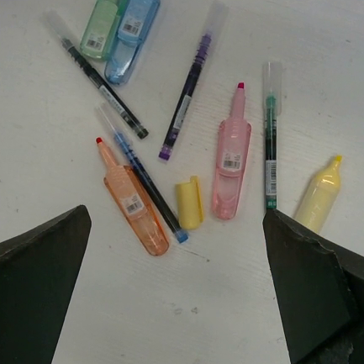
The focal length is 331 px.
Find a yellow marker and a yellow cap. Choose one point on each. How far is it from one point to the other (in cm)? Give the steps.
Yellow marker: at (317, 194), depth ≈ 27.3 cm
Yellow cap: at (190, 202), depth ≈ 27.5 cm
Difference across the image ≈ 10.6 cm
Depth difference = 27.5 - 27.3 = 0.2 cm
Distance = √(difference across the image² + depth difference²) = √(10.6² + 0.2²) = 10.6 cm
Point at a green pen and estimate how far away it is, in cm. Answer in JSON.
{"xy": [270, 141], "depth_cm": 27.7}
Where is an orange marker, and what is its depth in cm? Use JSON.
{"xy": [131, 201], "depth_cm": 28.4}
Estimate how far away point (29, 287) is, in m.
0.096
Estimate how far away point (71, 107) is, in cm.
30.0
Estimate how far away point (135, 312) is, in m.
0.303
